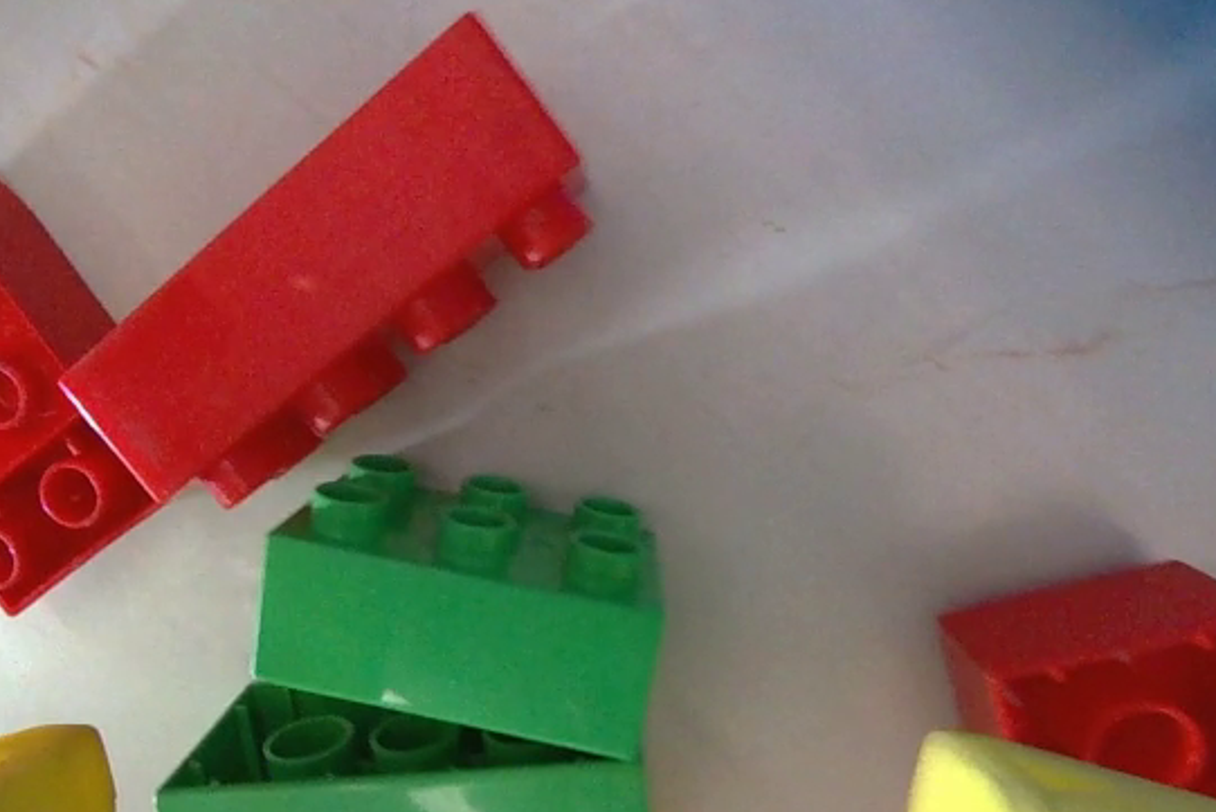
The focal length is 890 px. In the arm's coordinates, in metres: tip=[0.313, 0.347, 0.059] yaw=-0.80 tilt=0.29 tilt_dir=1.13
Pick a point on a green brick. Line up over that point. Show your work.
Green brick: pixel (482, 610)
Going straight down, the gripper lands at: (521, 719)
Error right in the picture ≈ -0.005 m
Error up in the picture ≈ 0.013 m
Picture right, in the arm's axes = (cos(yaw), sin(yaw)) = (cos(-0.80), sin(-0.80)) = (0.697, -0.717)
Picture up, in the arm's axes = (-sin(yaw), cos(yaw)) = (0.717, 0.697)
Move = error right · picture right + error up · picture up = -0.005 · (0.697, -0.717) + 0.013 · (0.717, 0.697) = (0.006, 0.013) m
New position = tip + move = (0.313, 0.347) + (0.006, 0.013) = (0.319, 0.360) m
Distance to move = √(0.006² + 0.013²) = 0.014 m
Lined up to begin with (within 0.02 m)? 0.014 < 0.02, so yes
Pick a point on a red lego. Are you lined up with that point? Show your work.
Red lego: pixel (1095, 669)
Going straight down, the gripper lands at: (521, 719)
Error right in the picture ≈ 0.068 m
Error up in the picture ≈ 0.007 m
Picture right, in the arm's axes = (cos(yaw), sin(yaw)) = (cos(-0.80), sin(-0.80)) = (0.697, -0.717)
Picture up, in the arm's axes = (-sin(yaw), cos(yaw)) = (0.717, 0.697)
Move = error right · picture right + error up · picture up = 0.068 · (0.697, -0.717) + 0.007 · (0.717, 0.697) = (0.052, -0.044) m
New position = tip + move = (0.313, 0.347) + (0.052, -0.044) = (0.365, 0.303) m
Distance to move = √(0.052² + (-0.044)²) = 0.068 m
Lined up (within 0.02 m)? 0.068 ≥ 0.02, so no
